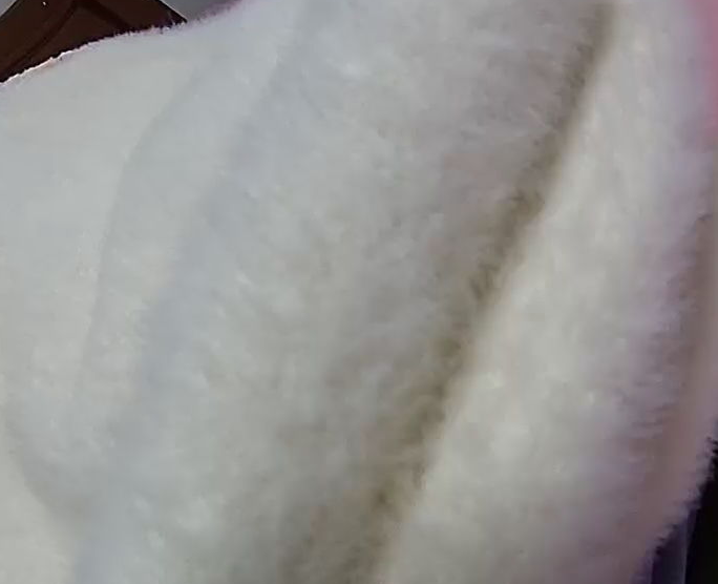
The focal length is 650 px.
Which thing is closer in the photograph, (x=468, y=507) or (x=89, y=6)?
(x=468, y=507)

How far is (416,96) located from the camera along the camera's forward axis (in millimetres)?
66

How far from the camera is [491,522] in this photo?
0.061m

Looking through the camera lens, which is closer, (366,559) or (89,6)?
(366,559)

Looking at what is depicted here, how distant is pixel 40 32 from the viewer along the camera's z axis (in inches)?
49.52

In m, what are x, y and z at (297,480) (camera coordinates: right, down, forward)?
(-0.006, 0.018, 0.060)

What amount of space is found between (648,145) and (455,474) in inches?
1.76

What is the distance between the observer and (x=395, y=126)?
65mm

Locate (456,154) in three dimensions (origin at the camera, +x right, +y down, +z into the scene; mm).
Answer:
(10, -14, 66)

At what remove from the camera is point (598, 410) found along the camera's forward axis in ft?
0.210

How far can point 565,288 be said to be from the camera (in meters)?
0.067

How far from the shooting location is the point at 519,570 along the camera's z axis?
6.0cm

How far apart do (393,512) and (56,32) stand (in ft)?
5.039

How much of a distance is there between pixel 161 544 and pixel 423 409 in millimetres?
30

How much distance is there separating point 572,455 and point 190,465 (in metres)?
0.039

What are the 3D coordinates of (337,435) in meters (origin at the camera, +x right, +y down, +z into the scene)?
(-0.002, 0.014, 0.061)

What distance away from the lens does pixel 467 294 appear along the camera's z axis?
0.220ft

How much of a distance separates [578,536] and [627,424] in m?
0.013

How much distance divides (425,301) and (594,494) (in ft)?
0.090

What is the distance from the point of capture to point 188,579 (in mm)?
56
